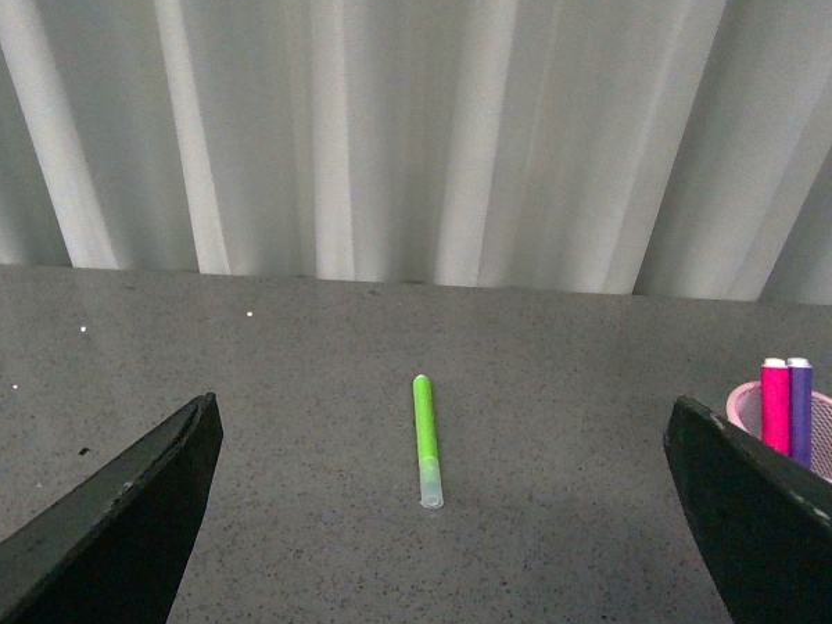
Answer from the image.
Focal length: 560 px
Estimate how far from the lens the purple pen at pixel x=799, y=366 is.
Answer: Roughly 0.368 metres
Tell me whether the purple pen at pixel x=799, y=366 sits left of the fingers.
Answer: Nope
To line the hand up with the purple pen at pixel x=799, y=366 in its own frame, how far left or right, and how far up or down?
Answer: Right by 0.268 metres, down by 0.153 metres
